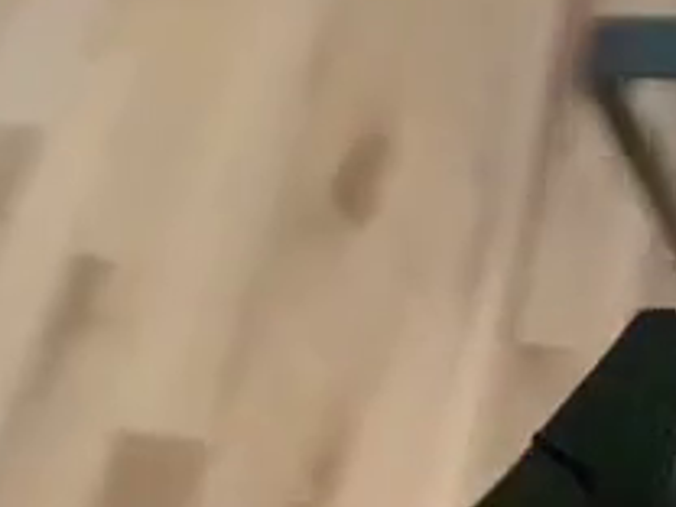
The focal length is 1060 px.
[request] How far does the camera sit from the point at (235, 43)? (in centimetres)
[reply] 44.2
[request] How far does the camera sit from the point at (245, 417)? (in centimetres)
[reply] 37.2
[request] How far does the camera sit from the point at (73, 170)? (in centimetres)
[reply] 45.0
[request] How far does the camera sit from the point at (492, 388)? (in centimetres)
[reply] 33.6
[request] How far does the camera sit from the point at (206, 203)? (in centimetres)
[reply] 41.6
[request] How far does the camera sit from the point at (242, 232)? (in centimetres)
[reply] 40.3
